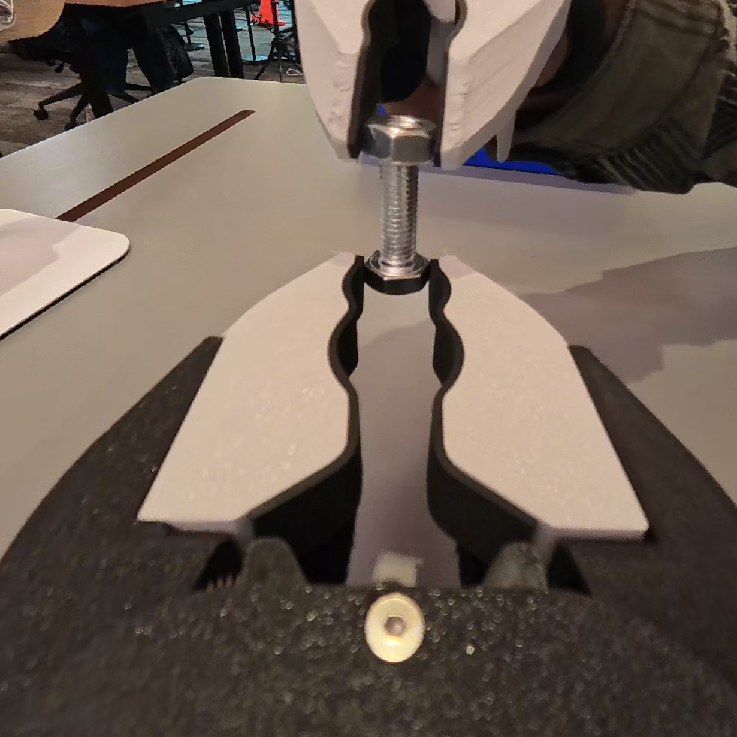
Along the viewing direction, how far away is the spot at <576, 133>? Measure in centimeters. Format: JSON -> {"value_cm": 20.6}
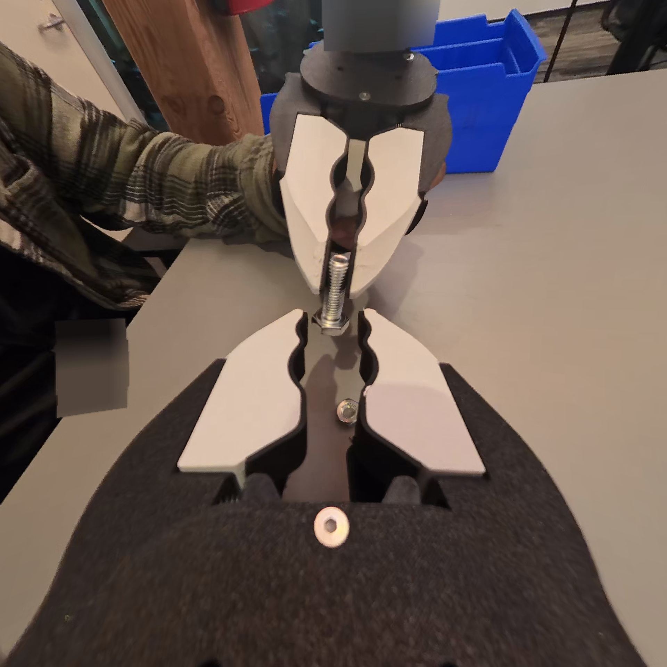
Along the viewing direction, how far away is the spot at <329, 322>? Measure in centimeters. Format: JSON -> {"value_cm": 13.1}
